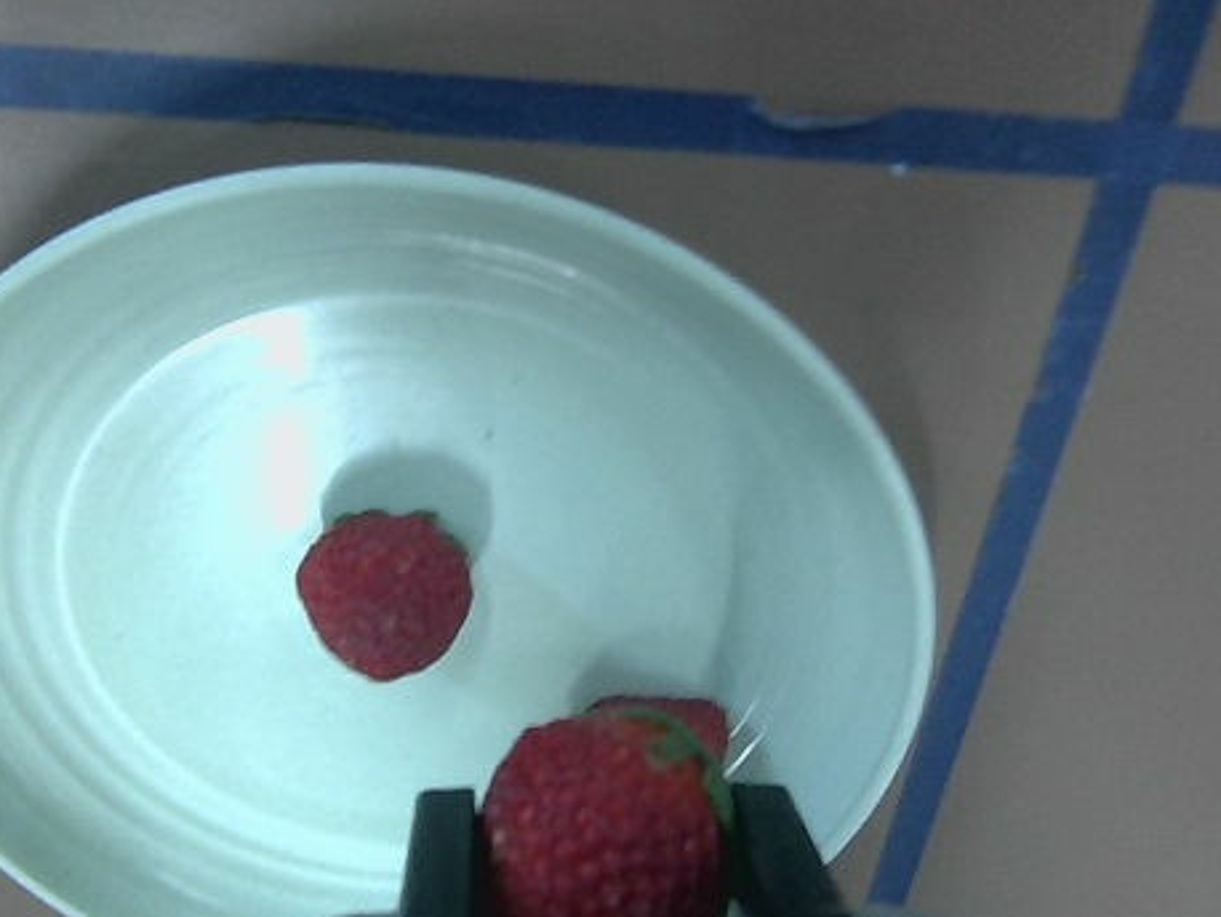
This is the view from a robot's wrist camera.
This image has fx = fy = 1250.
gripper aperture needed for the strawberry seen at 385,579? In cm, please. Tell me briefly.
Just about 3.0 centimetres.

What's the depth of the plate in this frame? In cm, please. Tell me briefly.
Somewhere near 22.4 centimetres.

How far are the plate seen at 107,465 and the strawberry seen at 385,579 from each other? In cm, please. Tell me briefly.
Around 5.6 centimetres, point to point.

